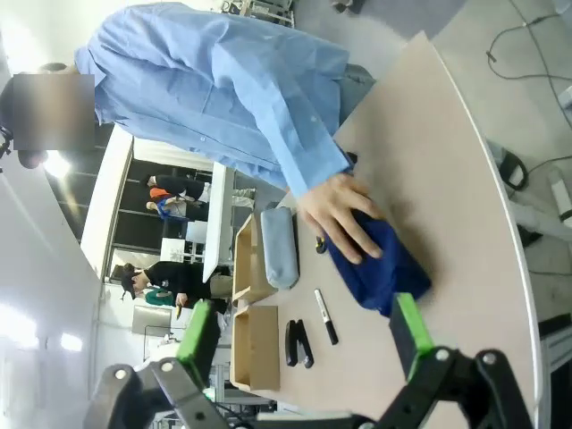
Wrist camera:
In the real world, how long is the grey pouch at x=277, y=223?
approx. 217 mm
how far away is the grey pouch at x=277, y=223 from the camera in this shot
approx. 840 mm
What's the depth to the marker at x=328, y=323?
approx. 611 mm
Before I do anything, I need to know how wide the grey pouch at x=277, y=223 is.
approx. 80 mm
